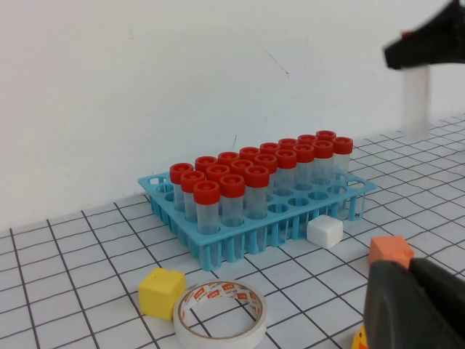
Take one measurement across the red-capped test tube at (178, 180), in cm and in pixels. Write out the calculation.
Actual size ≈ 5.3 cm
Edges: (174, 202), (182, 163)
Size in the image = √((182 − 174)² + (202 − 163)²) = 40 px
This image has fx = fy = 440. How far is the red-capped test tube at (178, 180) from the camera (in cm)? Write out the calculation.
Depth = focal length × actual size / size in the image = 440 × 5.3 / 40 = 58.3 cm
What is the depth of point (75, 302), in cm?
48.2
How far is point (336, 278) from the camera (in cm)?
51.6
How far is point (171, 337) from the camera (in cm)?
43.1
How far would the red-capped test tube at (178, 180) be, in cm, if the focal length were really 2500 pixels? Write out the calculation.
Depth = focal length × actual size / size in the image = 2500 × 5.3 / 40 = 331.2 cm
